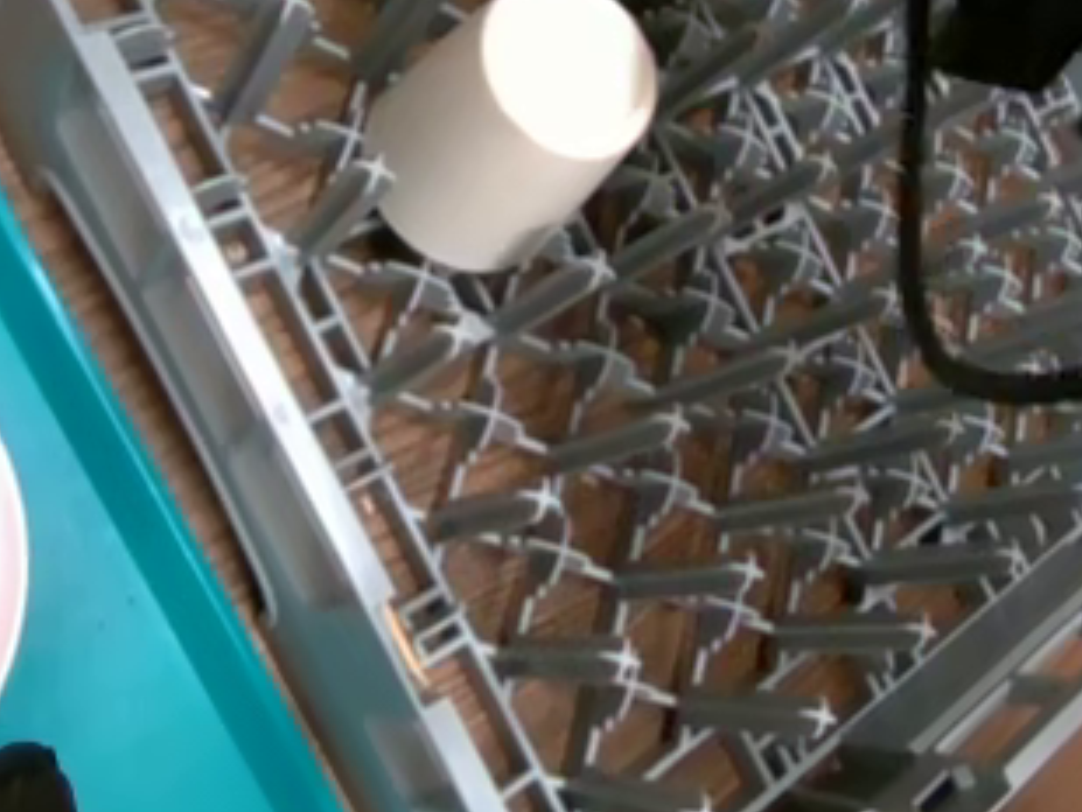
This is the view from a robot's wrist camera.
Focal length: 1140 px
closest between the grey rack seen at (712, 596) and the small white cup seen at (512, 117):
small white cup
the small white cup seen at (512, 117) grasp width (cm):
6.1
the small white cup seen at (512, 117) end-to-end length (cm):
10.1
